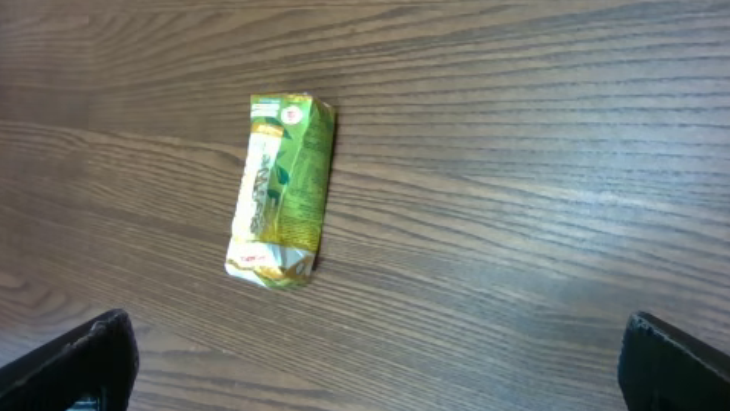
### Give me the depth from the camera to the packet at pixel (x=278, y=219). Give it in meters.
0.341

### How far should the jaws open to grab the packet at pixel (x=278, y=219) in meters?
0.060

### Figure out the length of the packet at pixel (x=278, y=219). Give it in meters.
0.134

